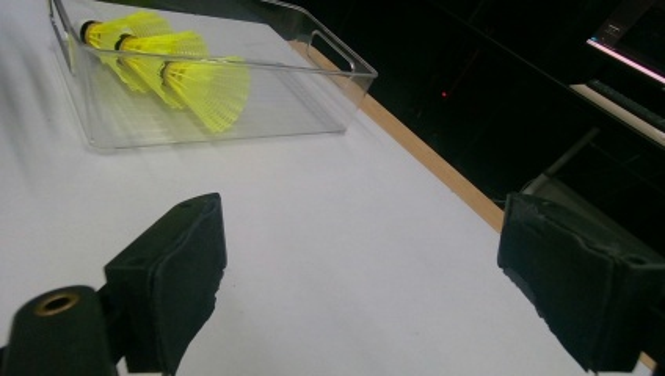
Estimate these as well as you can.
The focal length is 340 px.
What is the distance between the camera and the tray at x=345, y=86? A rough figure will do. Estimated at 0.33 m.
Range to the spot at x=422, y=85? A rough figure will do. That's 1.50 m.
Report the depth value at the spot at x=396, y=300. A rough figure will do. Roughly 0.25 m.
Is the spot at x=435, y=82 more than 0.8 m from where the picture was taken? Answer yes or no. yes
How much is the distance from the spot at x=483, y=141 to the tray at x=345, y=86? A rough figure will do. About 1.37 m, straight-line.
